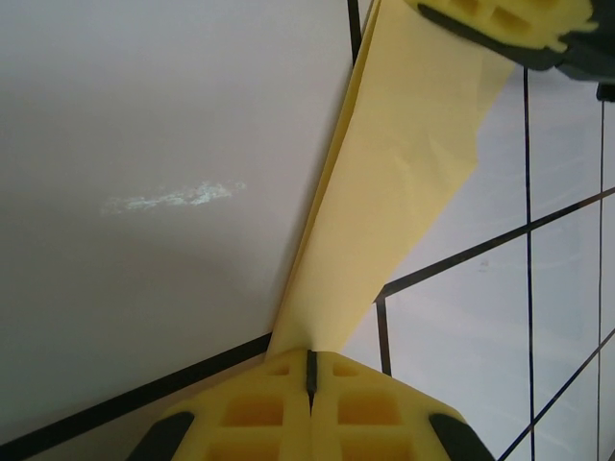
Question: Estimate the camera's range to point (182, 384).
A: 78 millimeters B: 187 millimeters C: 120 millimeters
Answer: A

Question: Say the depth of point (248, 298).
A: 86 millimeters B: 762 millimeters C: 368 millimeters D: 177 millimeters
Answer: A

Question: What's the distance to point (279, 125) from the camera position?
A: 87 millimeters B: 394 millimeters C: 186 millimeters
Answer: A

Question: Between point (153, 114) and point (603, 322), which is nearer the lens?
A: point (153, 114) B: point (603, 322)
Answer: A

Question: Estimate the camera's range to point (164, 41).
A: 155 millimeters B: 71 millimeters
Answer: B

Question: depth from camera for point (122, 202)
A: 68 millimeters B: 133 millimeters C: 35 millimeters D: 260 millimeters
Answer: A

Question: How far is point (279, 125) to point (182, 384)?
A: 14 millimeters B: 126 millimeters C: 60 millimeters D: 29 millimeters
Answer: C

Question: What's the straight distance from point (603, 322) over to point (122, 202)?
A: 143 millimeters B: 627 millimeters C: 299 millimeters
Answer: C

